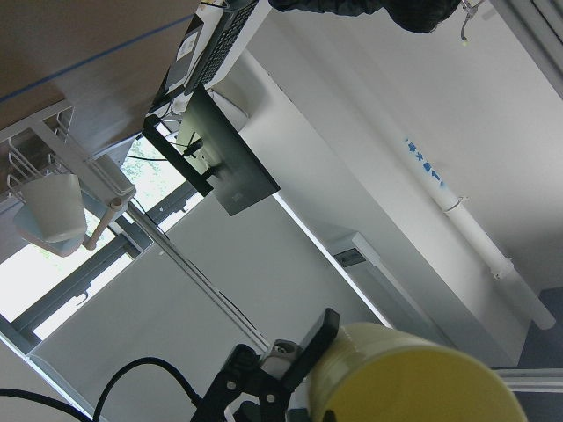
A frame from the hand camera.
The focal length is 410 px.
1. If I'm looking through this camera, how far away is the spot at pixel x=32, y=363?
The camera is 2063 mm from the spot at pixel x=32, y=363.
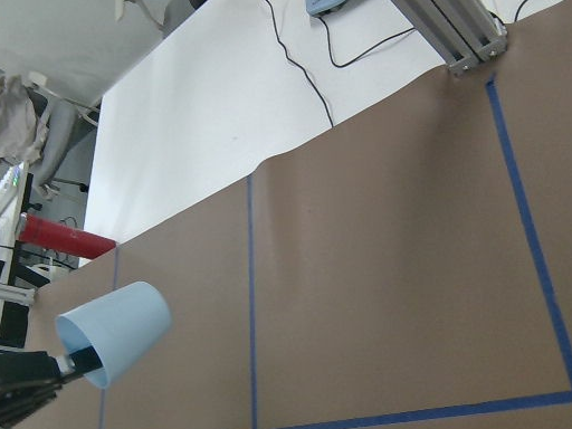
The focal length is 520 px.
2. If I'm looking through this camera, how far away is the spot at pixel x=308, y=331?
The camera is 662 mm from the spot at pixel x=308, y=331.
